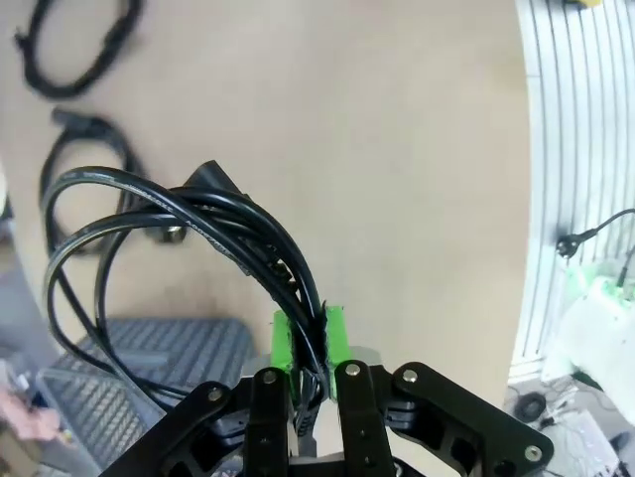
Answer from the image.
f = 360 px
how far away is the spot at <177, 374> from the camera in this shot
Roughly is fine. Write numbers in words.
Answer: twenty-seven centimetres
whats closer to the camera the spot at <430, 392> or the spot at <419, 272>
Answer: the spot at <430, 392>
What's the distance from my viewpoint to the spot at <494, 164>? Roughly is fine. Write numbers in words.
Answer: thirty centimetres
